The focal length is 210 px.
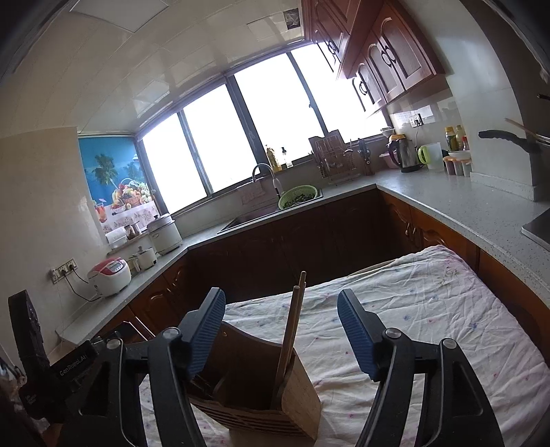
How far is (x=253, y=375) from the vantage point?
201 millimetres

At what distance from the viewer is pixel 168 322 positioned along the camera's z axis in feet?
3.71

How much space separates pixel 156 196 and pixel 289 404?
260.5 centimetres

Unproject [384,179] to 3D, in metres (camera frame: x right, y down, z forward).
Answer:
(0.655, -0.351, 1.173)

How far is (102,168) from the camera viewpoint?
4.837ft

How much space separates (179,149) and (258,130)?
93.1 centimetres

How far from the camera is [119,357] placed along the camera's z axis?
2.19 inches

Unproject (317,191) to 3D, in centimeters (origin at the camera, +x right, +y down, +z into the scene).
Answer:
(29.4, -34.9, 160.5)

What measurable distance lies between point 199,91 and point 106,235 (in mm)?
1702

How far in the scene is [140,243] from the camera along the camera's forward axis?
5.519 ft

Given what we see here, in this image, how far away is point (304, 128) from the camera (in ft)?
5.95

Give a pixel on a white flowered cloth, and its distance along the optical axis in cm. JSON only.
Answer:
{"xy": [429, 310], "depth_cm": 29.6}

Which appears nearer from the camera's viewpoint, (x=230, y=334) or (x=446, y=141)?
(x=230, y=334)

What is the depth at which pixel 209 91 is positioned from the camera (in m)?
1.79

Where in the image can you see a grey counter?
(463, 202)

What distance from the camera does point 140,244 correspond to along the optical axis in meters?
1.68

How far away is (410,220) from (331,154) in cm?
93.1

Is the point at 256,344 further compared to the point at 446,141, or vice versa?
the point at 446,141

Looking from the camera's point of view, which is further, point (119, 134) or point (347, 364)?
point (119, 134)
